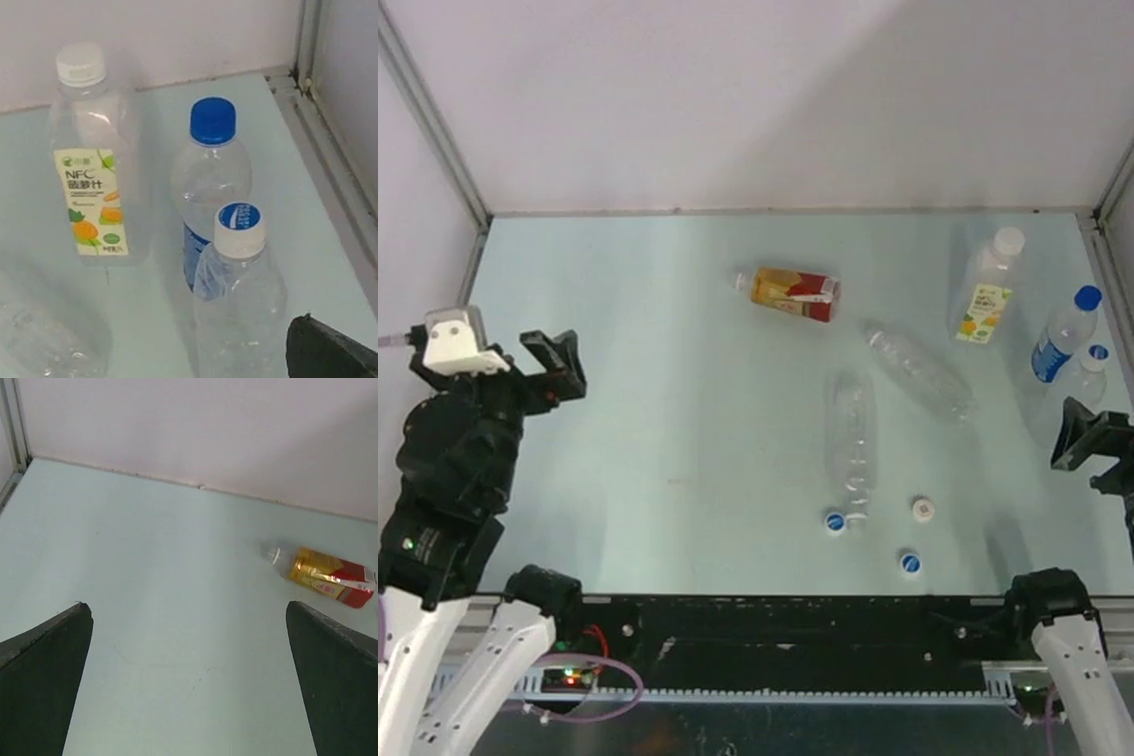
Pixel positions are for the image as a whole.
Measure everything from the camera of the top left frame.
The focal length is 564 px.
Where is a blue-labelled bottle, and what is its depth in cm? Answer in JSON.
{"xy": [209, 180], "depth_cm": 38.4}
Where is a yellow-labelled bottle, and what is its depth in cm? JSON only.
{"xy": [91, 160], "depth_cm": 47.4}
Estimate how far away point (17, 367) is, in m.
0.53
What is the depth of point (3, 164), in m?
0.72
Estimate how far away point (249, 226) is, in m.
0.33
